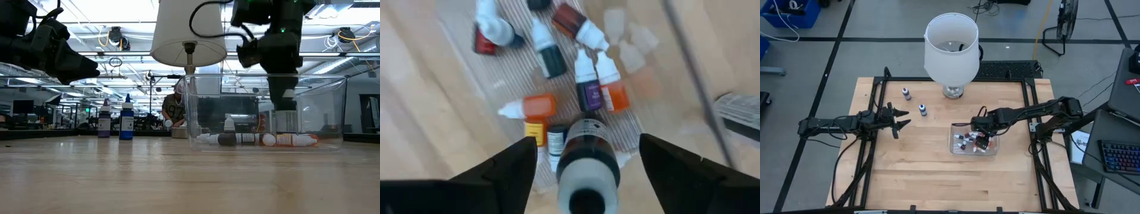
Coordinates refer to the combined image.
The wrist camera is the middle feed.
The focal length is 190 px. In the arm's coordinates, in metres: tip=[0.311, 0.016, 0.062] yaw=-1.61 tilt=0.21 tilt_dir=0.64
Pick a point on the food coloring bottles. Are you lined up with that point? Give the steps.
Food coloring bottles: at (576, 71)
Spot straight below the gripper: (590, 140)
Error right in the image: about -0.014 m
Error up in the image: about 0.038 m
Image right, in the arm's axes = (cos(yaw), sin(yaw)) = (cos(-1.61), sin(-1.61)) = (-0.039, -0.999)
Image up, in the arm's axes = (-sin(yaw), cos(yaw)) = (0.999, -0.039)
Move = error right * image right + error up * image up = -0.014 * (-0.039, -0.999) + 0.038 * (0.999, -0.039) = (0.039, 0.013) m
Target = tip + move = (0.311, 0.016) + (0.039, 0.013) = (0.350, 0.029) m
Distance to move = sqrt(0.039^2 + 0.013^2) = 0.041 m
Lined up (within 0.02 m)? 0.041 >= 0.02, so no
